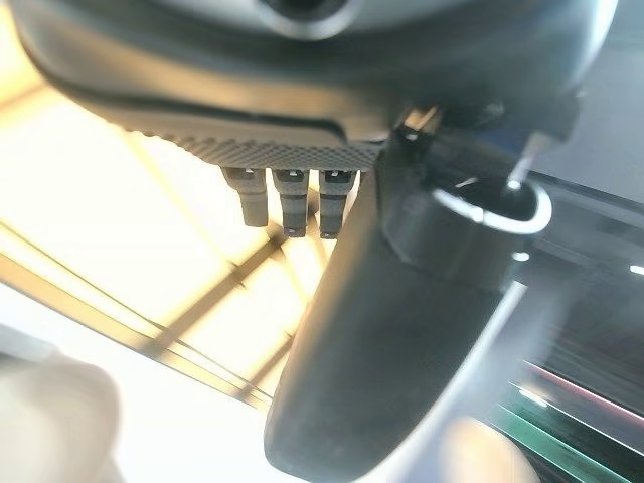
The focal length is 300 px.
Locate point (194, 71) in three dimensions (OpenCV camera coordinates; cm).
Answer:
(-2.0, -2.6, 4.4)

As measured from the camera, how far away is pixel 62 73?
0.146 feet

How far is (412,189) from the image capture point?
50 mm

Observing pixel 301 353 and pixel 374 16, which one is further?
pixel 301 353

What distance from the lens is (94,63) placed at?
0.043m

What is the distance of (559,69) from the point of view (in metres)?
0.044

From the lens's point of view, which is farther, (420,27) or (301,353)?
(301,353)

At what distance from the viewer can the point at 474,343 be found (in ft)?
0.197

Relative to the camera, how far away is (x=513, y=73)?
4.4 cm

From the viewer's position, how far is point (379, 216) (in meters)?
0.054

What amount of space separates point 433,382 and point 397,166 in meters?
0.045

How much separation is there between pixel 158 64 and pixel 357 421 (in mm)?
80

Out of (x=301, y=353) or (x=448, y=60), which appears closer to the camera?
(x=448, y=60)

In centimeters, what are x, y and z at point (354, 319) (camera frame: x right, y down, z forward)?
(0.4, 1.3, 6.1)

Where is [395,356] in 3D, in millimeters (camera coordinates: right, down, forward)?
(12, 21, 63)

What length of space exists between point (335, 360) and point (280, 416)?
33 mm

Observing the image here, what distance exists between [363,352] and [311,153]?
45 millimetres

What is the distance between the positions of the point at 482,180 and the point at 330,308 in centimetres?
3.8

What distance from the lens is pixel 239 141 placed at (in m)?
0.063

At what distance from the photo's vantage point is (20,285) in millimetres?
477

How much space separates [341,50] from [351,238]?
3.1cm
